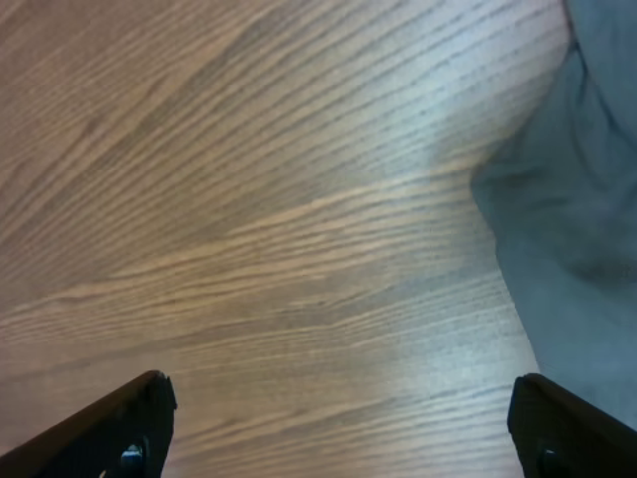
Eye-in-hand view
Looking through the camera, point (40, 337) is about 46.7 centimeters away.
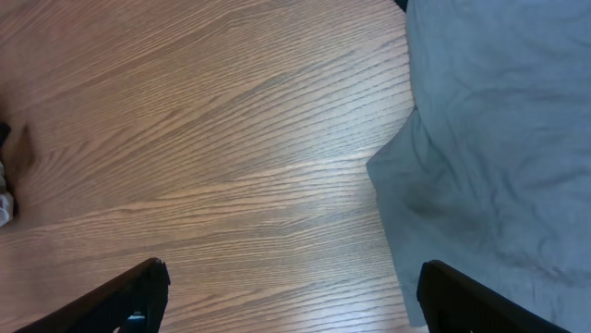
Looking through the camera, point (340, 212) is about 38.8 centimeters away.
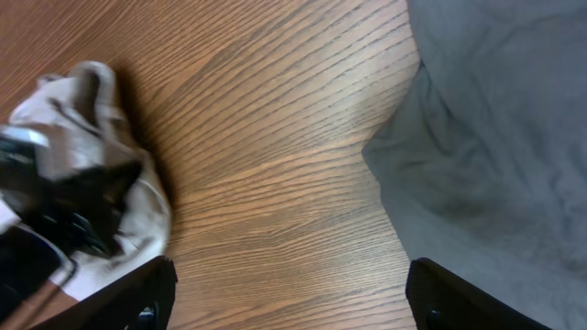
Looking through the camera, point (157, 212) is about 33.2 centimeters away.
